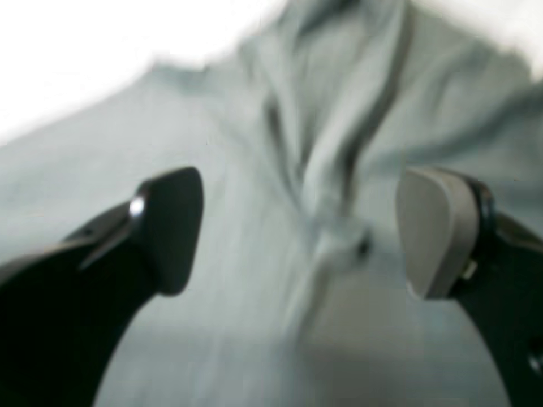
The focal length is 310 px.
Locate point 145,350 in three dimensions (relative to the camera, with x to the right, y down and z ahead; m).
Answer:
(-0.079, 0.094, 0.203)

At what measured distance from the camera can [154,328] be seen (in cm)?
20.6

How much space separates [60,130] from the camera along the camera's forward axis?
26.4cm

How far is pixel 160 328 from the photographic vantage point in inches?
8.10

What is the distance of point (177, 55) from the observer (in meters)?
0.278

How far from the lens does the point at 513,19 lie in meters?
0.241

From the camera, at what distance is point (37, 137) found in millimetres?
264

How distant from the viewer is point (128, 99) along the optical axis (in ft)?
0.874

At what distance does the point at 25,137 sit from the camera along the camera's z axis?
0.266m

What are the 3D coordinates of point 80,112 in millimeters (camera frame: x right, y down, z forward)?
(-154, -74, 267)

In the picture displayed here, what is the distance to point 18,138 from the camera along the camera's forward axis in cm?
26.5
